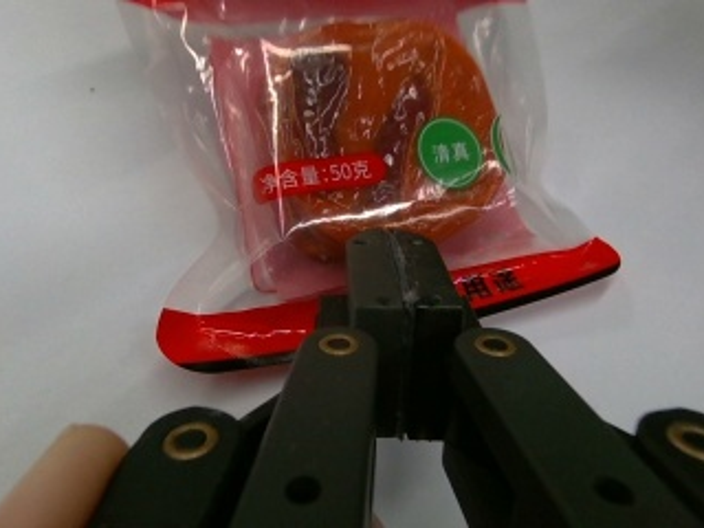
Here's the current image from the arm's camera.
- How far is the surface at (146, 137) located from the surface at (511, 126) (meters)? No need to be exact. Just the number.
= 0.11
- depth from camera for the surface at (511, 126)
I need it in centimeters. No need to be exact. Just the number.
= 15
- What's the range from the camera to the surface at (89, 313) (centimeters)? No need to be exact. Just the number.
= 10
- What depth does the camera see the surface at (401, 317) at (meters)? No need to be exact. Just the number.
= 0.08
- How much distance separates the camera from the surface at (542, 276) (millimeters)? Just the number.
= 106
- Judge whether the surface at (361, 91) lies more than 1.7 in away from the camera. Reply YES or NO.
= YES
